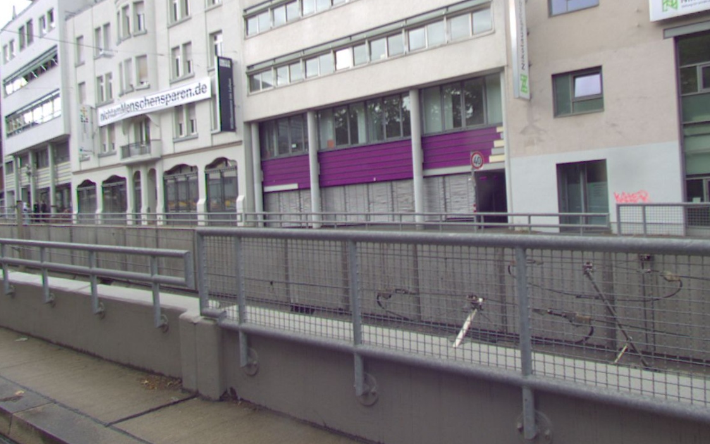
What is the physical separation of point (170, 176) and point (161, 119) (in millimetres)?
3549

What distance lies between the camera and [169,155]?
1547 inches

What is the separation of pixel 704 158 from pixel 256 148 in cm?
2199

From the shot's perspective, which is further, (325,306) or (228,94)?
(228,94)

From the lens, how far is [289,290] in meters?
15.7

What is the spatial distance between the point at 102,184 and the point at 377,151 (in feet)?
81.1

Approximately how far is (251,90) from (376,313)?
23357 mm

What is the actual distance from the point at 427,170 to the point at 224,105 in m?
12.9

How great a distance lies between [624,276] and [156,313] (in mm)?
14519

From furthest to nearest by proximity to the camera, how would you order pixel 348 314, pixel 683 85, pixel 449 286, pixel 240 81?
pixel 240 81, pixel 683 85, pixel 348 314, pixel 449 286

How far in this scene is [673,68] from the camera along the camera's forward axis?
67.2 feet

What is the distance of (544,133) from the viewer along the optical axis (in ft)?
76.3

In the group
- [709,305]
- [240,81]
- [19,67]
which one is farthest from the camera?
[19,67]

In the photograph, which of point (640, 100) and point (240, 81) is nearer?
point (640, 100)

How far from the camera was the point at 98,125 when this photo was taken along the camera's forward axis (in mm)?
45156

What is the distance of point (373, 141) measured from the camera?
30.1 m

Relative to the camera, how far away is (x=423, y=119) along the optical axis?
2796 cm

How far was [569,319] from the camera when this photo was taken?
10941mm

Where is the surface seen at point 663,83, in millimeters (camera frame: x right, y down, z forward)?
(10187, -4464, 20676)

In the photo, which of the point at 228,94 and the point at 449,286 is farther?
the point at 228,94

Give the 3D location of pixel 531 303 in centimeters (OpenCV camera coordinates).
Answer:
(317, 143, 1139)

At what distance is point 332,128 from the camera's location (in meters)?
31.8

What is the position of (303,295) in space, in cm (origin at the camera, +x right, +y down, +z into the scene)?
(-124, 172, 1529)
